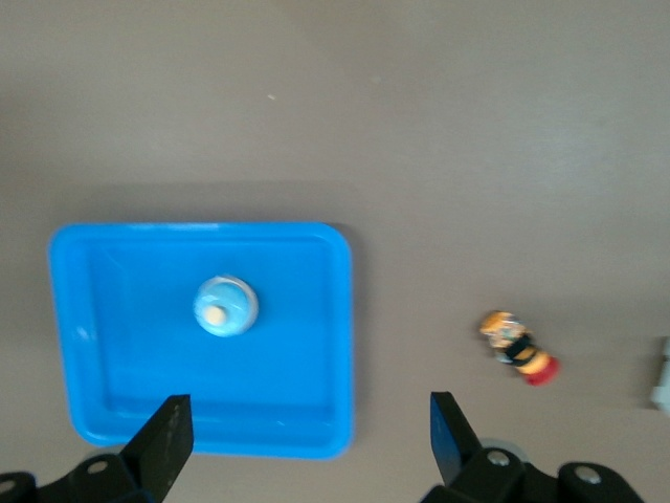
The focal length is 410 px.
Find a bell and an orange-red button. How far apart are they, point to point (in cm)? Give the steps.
Bell: pixel (225, 307), depth ~ 41.9 cm
Orange-red button: pixel (518, 349), depth ~ 40.3 cm
Offset in the image plane ~ 30.0 cm
Depth offset = 41.9 - 40.3 = 1.6 cm
Distance = sqrt(offset in the image plane**2 + depth offset**2) = sqrt(30.0**2 + 1.6**2) = 30.0 cm
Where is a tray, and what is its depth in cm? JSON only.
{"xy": [314, 346], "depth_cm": 45.5}
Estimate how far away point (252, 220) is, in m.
0.44
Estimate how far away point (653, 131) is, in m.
0.39
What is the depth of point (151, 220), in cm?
45.4
